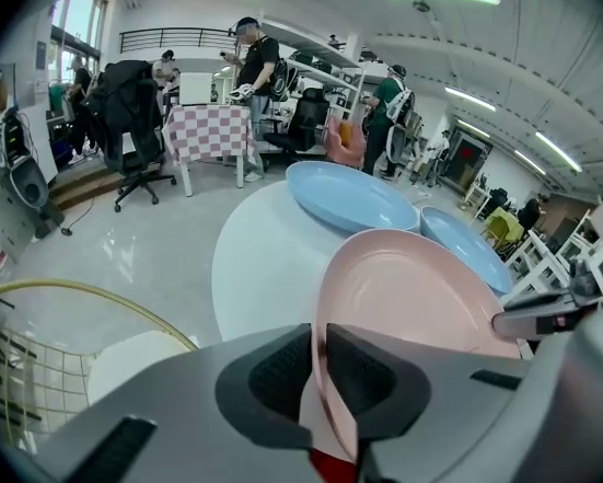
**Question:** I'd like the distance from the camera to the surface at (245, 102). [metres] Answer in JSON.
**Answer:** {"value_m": 1.16}

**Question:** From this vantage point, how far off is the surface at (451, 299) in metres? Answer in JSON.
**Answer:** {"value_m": 0.14}

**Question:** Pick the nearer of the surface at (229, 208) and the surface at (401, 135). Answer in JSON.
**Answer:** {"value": "surface at (229, 208)"}

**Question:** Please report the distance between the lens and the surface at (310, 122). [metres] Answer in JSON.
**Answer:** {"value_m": 1.81}

